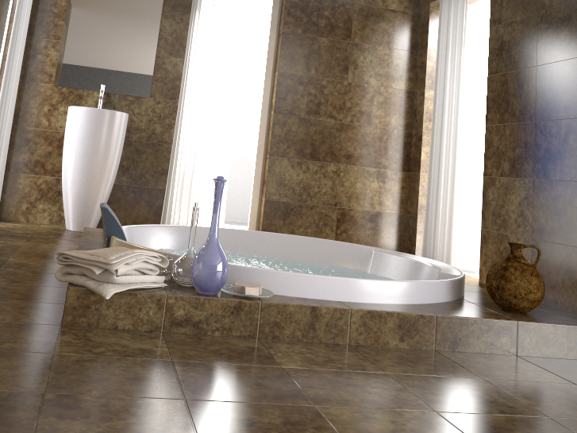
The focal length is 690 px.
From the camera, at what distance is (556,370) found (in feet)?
8.81

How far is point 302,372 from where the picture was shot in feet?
7.32

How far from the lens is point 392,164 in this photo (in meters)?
6.11

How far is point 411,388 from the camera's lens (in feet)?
7.25

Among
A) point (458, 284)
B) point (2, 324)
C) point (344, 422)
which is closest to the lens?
point (344, 422)

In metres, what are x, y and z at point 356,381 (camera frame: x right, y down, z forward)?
(0.20, 0.46, 2.21)

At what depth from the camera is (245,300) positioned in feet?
8.40

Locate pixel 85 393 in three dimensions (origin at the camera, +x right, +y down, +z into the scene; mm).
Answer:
(-490, 411, 1791)

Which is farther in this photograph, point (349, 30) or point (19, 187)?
point (349, 30)

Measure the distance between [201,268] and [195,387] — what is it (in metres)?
0.63

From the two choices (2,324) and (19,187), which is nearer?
(2,324)

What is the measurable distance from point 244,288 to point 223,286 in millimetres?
126

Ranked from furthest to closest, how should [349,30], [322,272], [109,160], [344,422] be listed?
[349,30] → [109,160] → [322,272] → [344,422]

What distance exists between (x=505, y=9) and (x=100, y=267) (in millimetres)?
3568

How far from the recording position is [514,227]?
182 inches

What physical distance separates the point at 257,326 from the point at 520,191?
2.61 m

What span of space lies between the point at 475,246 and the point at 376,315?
3.44 metres

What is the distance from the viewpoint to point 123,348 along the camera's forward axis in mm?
2228

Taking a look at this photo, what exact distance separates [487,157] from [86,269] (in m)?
3.32

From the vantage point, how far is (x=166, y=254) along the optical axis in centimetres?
288

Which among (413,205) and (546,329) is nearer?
(546,329)

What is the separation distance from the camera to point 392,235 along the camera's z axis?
20.2 feet

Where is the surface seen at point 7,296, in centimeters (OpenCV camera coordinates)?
(-107, 30, 273)
